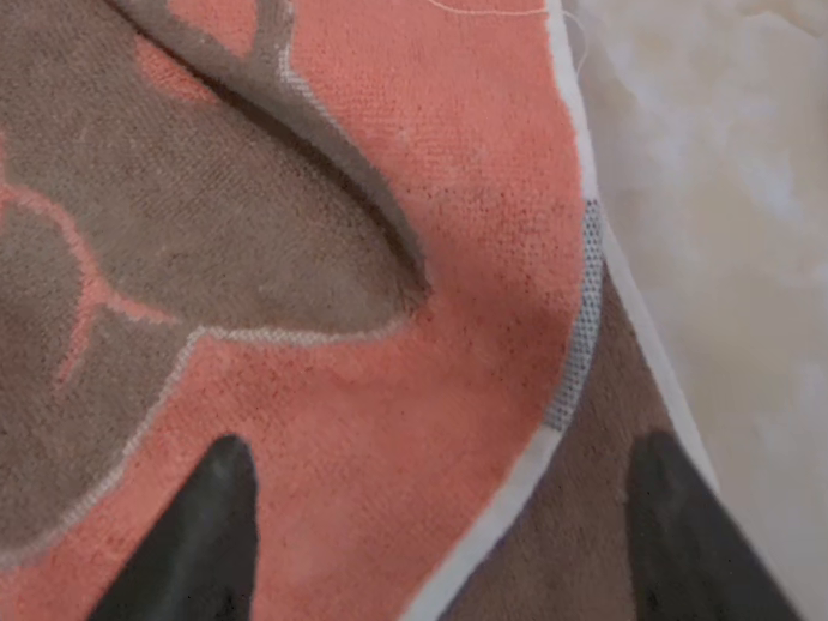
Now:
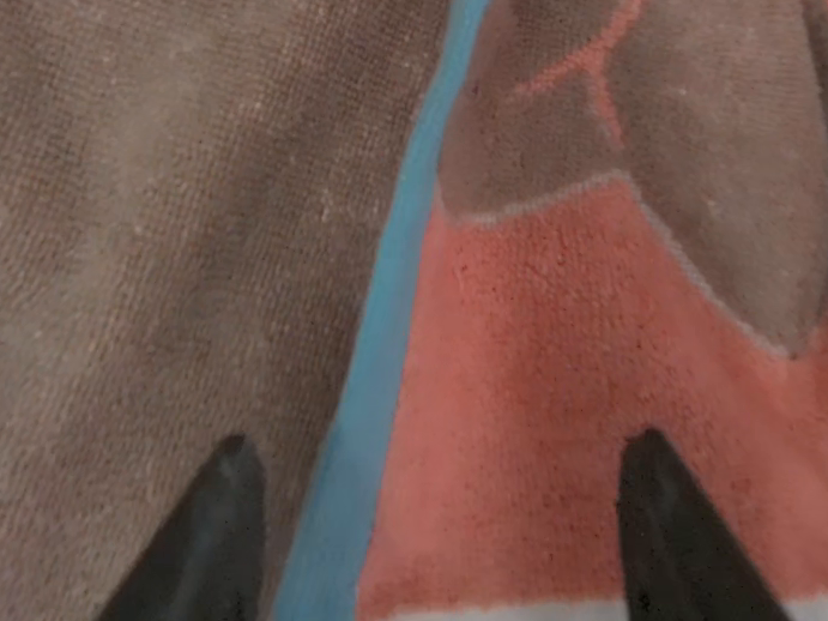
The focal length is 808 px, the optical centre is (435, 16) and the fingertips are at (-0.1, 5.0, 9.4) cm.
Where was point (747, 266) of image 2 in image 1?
[318, 302]
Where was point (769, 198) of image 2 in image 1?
[286, 247]
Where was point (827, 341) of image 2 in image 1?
[436, 272]
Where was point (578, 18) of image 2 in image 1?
[57, 280]
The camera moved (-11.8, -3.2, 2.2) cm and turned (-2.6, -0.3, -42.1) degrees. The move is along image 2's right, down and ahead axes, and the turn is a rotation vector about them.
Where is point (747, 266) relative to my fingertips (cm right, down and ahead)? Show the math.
Same point in image 1: (318, 302)
Lens distortion: small
Without the rotation = (318, 302) rotated by (2.6, 0.3, 42.1) degrees = (177, 116)
Parallax in x = 177 - 747 = -570 px
Pixels from centre = 177 - 435 = -258 px
Depth = (focal length · move right - pixels from centre · move ahead) / parallax = (808 · (-11.8) - (-258) · 2.2) / (-570) = (-9534.4 - (-567.6)) / (-570) = -8966.8 / (-570) = 15.7 cm
Right of the camera ≈ 6.1 cm
Down from the camera ≈ 4.5 cm
Offset = (right, down, depth) - fingertips = (6.1, 4.5, 15.7) - (-0.1, 5.0, 9.4) = (6.2, -0.5, 6.3) cm
Would the fingertips close on that exact spot? no
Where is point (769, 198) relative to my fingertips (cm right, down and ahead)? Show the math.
Same point in image 1: (286, 247)
Lens distortion: small
Without the rotation = (286, 247) rotated by (2.6, 0.3, 42.1) degrees = (189, 55)
Parallax in x = 189 - 769 = -580 px
Pixels from centre = 189 - 435 = -246 px
Depth = (focal length · move right - pixels from centre · move ahead) / parallax = (808 · (-11.8) - (-246) · 2.2) / (-580) = (-9534.4 - (-541.2)) / (-580) = -8993.2 / (-580) = 15.5 cm
Right of the camera ≈ 6.4 cm
Down from the camera ≈ 3.3 cm
Offset = (right, down, depth) - fingertips = (6.4, 3.3, 15.5) - (-0.1, 5.0, 9.4) = (6.5, -1.7, 6.1) cm
Would the fingertips close on that exact spot? no
